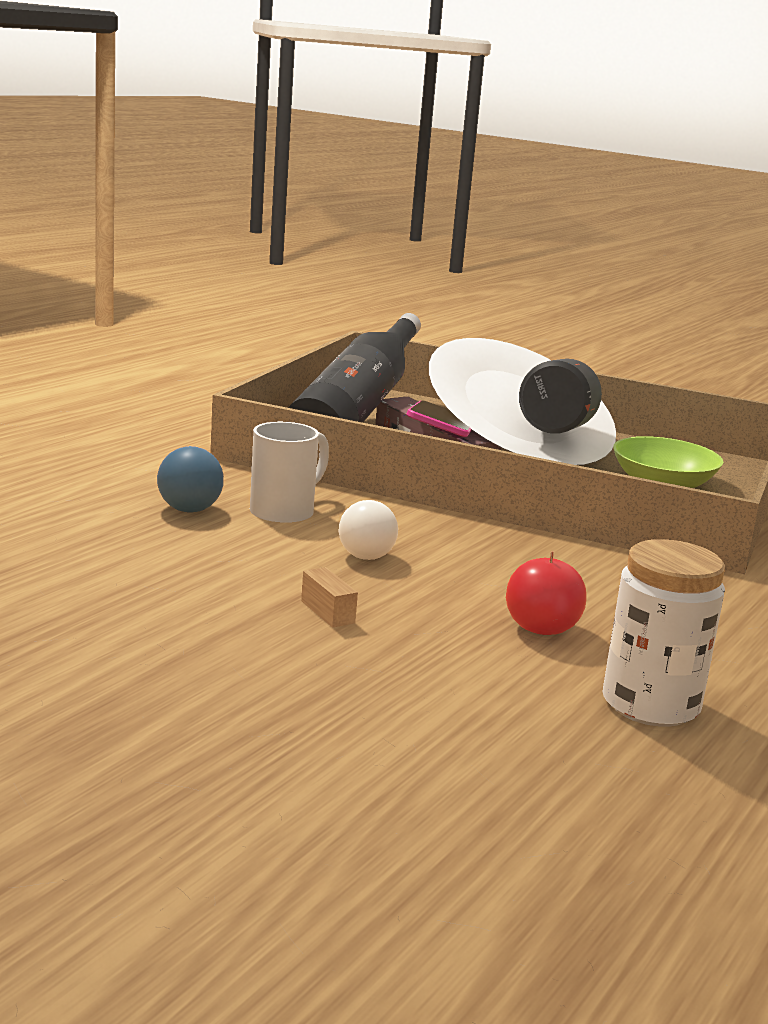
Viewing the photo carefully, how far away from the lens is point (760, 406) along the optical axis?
5.247 ft

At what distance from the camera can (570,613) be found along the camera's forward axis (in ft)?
3.519

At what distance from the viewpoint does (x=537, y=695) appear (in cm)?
99.9

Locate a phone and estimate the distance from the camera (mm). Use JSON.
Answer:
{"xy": [438, 418], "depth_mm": 1439}

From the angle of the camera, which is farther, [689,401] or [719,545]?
[689,401]

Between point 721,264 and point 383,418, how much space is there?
1.774m

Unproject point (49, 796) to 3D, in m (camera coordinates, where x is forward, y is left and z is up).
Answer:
(0.820, 0.214, -0.182)

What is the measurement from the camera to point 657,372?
201.7 centimetres

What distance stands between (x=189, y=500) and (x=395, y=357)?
40.8 centimetres

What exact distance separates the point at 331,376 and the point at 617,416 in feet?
1.349

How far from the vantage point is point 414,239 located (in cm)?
302.7

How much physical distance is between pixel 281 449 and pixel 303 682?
34.1 cm

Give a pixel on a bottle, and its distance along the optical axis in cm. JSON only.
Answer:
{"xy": [361, 374], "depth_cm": 150.6}

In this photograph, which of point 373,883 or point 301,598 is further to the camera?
point 301,598

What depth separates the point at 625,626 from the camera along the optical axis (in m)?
0.957

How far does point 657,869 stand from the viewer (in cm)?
80.2

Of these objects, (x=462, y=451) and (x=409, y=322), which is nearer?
(x=462, y=451)

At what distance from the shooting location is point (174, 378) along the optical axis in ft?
5.757

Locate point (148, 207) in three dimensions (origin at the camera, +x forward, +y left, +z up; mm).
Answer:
(3177, 585, 756)
